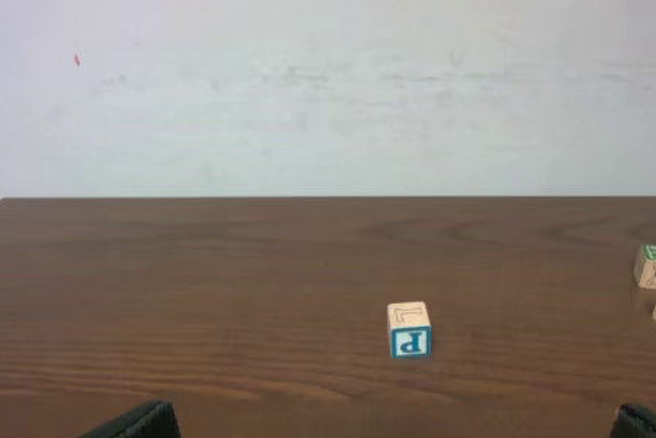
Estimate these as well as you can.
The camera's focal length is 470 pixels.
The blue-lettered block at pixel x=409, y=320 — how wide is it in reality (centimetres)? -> approximately 3.1 cm
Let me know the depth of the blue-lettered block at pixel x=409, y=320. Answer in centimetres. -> approximately 34.8 cm
